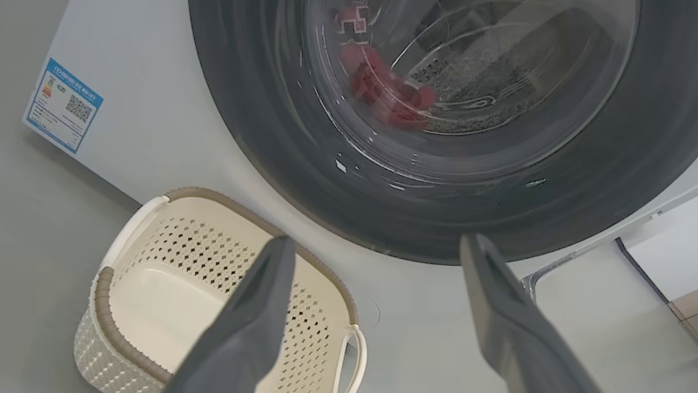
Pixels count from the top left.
How far is the surface at [659, 166] from me, looking through this camera? Report lengths in m. 0.357 meters
Tell which is farther away: the surface at [338, 267] or the surface at [279, 173]. the surface at [338, 267]
Is the surface at [62, 272] less than 0.3 meters away from where the picture was taken? Yes or no? no
Am I right that the surface at [158, 45] is closer to the camera than the surface at [300, 230], or not? Yes or no? yes
How much distance separates the camera from the surface at [331, 106]? Report lengths in m. 0.462 meters
